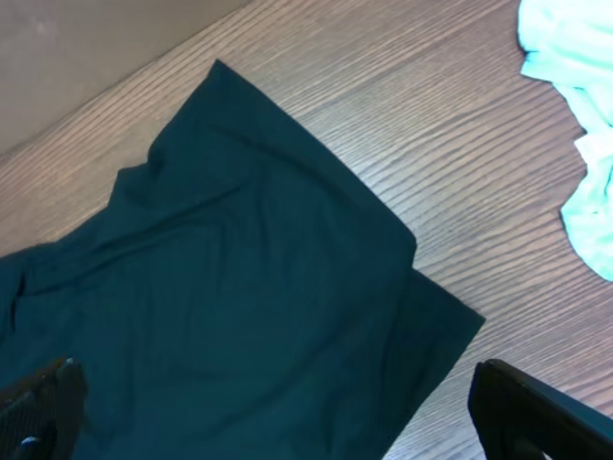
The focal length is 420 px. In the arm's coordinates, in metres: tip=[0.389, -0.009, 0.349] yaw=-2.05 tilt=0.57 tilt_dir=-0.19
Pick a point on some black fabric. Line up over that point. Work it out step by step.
Black fabric: pixel (243, 311)
Where the gripper would land: (337, 298)
Offset right in the image ~ -0.104 m
Offset up in the image ~ -0.015 m
Image right, in the arm's axes = (cos(yaw), sin(yaw)) = (cos(-2.05), sin(-2.05)) = (-0.461, -0.887)
Image up, in the arm's axes = (-sin(yaw), cos(yaw)) = (0.887, -0.461)
Move = offset right * image right + offset up * image up = -0.104 * (-0.461, -0.887) + (-0.015) * (0.887, -0.461) = (0.035, 0.099) m
New position = tip + move = (0.389, -0.009) + (0.035, 0.099) = (0.424, 0.090) m
Distance to move = sqrt(0.035**2 + 0.099**2) = 0.105 m
Already lined up (within 0.02 m)? 0.105 >= 0.02, so no
